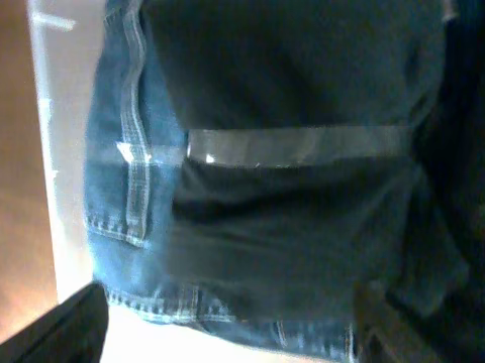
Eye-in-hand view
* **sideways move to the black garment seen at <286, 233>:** right 0.03 meters
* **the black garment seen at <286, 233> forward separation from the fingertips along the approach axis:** 0.06 meters
